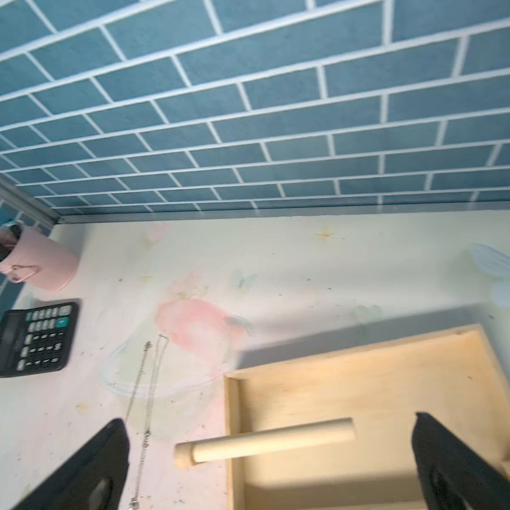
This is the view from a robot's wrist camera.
- the stand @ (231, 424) left-right offset from the gripper axis (inches; count right as positive): -1.6
- fingers to the stand forward along the tool axis (inches): 6.9
